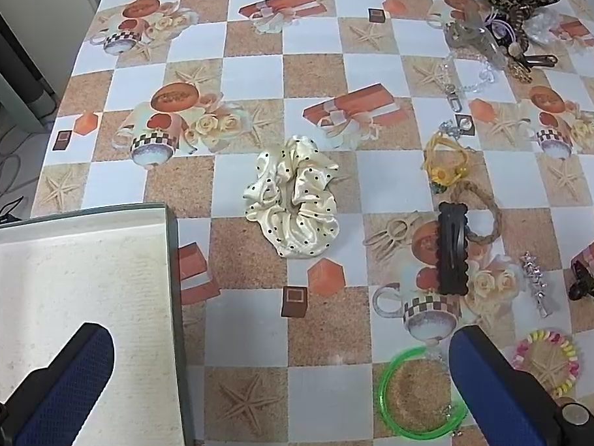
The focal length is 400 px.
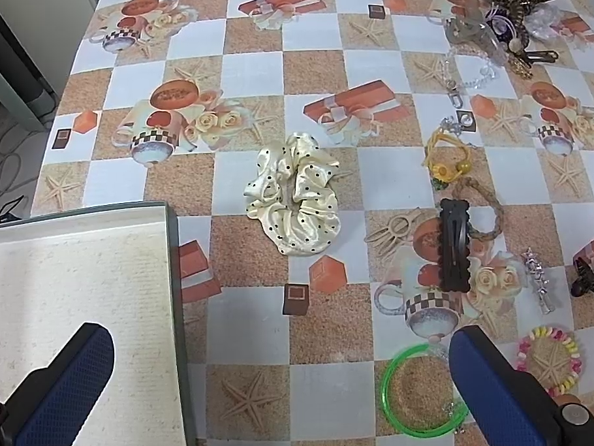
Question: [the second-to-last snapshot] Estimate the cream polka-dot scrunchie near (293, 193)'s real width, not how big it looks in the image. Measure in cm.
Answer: 7.4

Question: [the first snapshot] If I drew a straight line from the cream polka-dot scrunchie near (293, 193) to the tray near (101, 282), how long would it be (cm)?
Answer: 18.5

